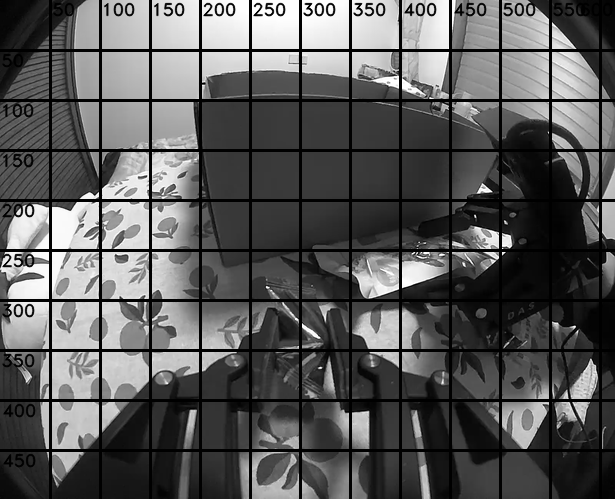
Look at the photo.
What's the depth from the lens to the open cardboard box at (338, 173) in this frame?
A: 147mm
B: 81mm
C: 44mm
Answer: A: 147mm
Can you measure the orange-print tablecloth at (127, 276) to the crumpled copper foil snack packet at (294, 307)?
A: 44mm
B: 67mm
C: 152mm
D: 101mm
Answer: C: 152mm
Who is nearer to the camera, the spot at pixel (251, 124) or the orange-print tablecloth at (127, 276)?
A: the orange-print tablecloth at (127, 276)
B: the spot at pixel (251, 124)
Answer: B: the spot at pixel (251, 124)
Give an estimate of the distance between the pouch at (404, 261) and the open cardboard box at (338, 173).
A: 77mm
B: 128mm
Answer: A: 77mm
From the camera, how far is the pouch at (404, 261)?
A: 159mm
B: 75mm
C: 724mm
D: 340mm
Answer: A: 159mm
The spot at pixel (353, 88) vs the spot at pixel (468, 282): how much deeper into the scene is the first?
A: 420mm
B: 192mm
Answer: B: 192mm
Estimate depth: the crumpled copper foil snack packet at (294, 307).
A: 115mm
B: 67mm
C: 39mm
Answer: A: 115mm
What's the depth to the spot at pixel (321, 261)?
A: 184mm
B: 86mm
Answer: A: 184mm
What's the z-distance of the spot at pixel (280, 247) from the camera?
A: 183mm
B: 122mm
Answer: A: 183mm
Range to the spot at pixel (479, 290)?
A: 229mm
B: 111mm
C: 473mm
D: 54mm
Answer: B: 111mm
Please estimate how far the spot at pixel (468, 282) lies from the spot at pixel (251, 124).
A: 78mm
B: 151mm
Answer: B: 151mm
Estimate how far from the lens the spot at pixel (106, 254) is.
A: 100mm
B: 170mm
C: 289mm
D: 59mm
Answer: B: 170mm
